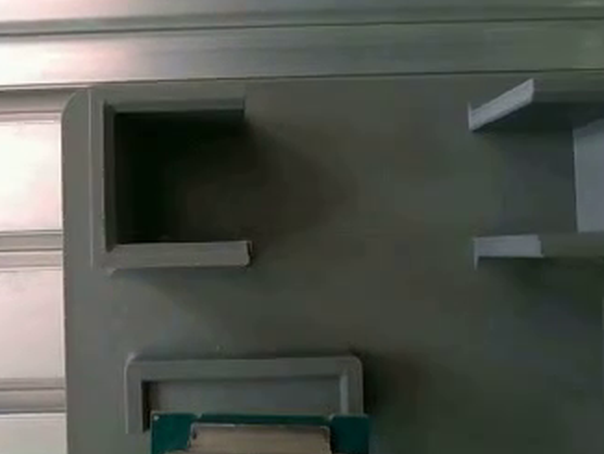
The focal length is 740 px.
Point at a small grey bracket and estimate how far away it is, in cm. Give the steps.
Position in the image: (280, 386)
Edge pixels: (126, 394), (362, 394)
Apparent size = 362 - 126 = 236 px
True size ≈ 5.8 cm
Depth = focal length * true size / apparent size = 740 * 5.8 / 236 = 18.2 cm
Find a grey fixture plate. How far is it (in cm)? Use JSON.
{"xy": [362, 188], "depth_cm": 19.4}
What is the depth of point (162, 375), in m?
0.181
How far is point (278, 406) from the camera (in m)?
0.182
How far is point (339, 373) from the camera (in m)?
0.181
